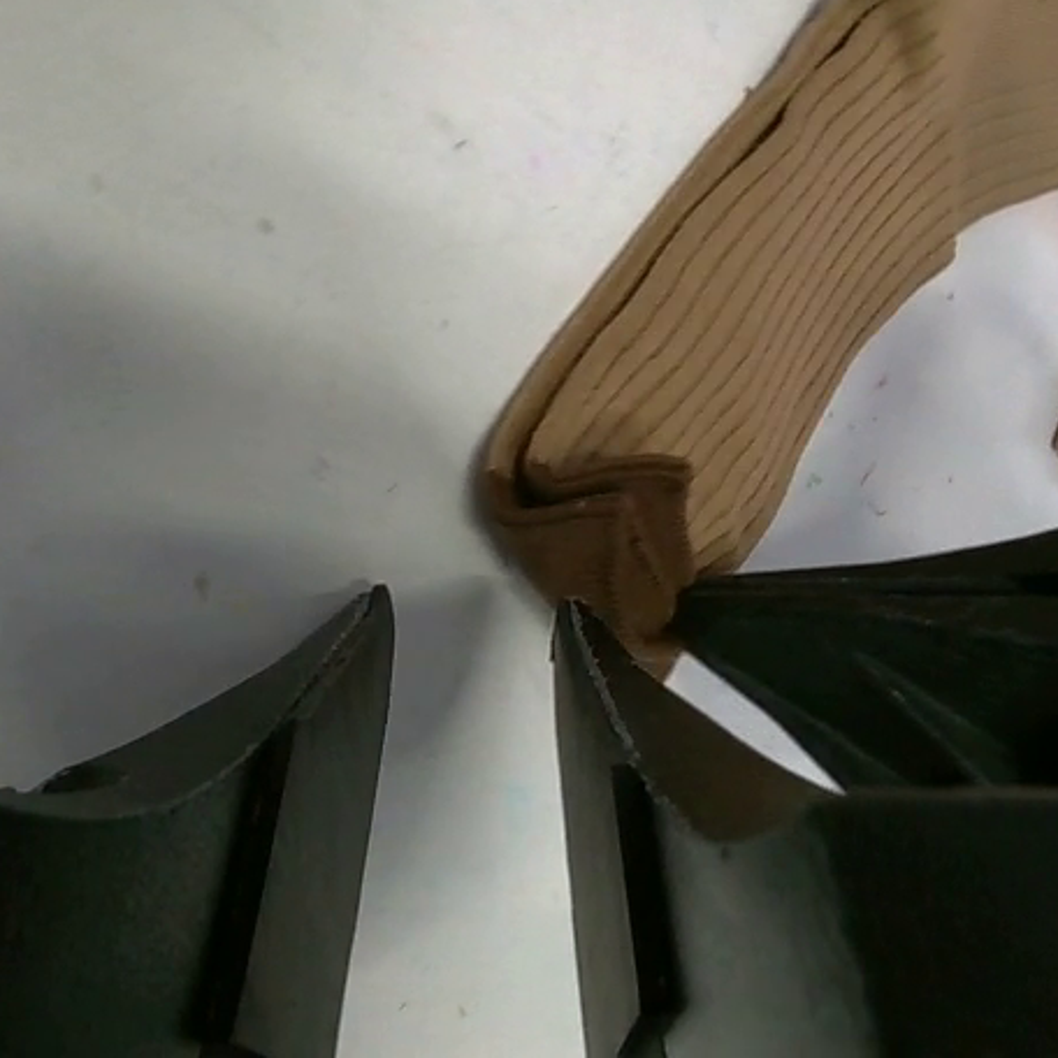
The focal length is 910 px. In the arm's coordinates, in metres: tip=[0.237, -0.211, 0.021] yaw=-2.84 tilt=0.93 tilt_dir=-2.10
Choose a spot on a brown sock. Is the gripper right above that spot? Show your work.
Brown sock: at (975, 77)
Spot straight below the gripper: (416, 590)
Offset right in the picture: about 0.162 m
Offset up in the picture: about 0.096 m
Picture right, in the arm's axes = (cos(yaw), sin(yaw)) = (cos(-2.84), sin(-2.84)) = (-0.955, -0.297)
Picture up, in the arm's axes = (-sin(yaw), cos(yaw)) = (0.297, -0.955)
Move = offset right * picture right + offset up * picture up = 0.162 * (-0.955, -0.297) + 0.096 * (0.297, -0.955) = (-0.126, -0.140) m
Target = tip + move = (0.237, -0.211) + (-0.126, -0.140) = (0.111, -0.351) m
Distance to move = sqrt((-0.126)^2 + (-0.140)^2) = 0.188 m
Lined up (within 0.02 m)? 0.188 >= 0.02, so no
